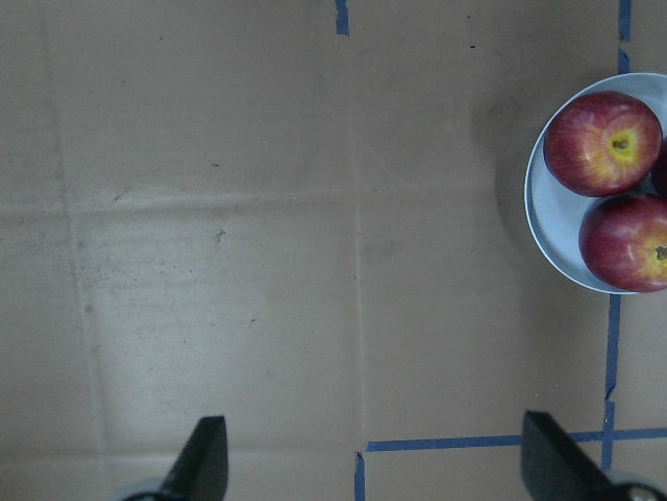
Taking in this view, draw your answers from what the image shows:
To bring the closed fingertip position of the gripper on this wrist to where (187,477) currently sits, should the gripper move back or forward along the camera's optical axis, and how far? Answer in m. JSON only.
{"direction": "back", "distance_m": 0.048}

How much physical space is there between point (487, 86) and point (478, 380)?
0.26 meters

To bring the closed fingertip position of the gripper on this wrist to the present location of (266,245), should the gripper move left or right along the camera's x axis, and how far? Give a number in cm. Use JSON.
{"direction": "left", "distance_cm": 7.3}

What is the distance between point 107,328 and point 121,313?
19 millimetres

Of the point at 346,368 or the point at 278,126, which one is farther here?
the point at 346,368

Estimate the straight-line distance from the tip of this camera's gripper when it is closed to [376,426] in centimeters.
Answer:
31.6

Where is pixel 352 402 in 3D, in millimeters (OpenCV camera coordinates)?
(17, 141, 453)

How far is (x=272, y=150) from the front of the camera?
1.372 ft

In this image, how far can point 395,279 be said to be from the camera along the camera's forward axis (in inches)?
17.15

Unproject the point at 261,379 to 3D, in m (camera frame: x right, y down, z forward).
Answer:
(-0.068, 0.118, 0.450)

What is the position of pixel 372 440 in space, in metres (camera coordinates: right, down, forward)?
(0.036, 0.179, 0.459)

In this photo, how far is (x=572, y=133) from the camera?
35.6cm

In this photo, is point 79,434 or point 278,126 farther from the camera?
point 79,434

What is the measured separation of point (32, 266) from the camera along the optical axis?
1.421 feet

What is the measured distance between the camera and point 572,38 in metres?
0.40

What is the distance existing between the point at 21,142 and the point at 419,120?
0.34 metres

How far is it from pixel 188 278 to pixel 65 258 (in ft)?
0.36

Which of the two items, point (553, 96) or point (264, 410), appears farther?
point (264, 410)

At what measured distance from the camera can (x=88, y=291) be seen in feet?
1.43

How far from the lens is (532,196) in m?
0.41

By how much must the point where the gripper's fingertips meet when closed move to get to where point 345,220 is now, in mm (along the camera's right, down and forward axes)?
(-3, -86, 267)

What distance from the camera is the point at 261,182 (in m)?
0.42

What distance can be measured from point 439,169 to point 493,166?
0.05 meters

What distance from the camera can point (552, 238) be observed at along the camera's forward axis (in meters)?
0.42

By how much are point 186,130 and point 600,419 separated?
46.3 centimetres
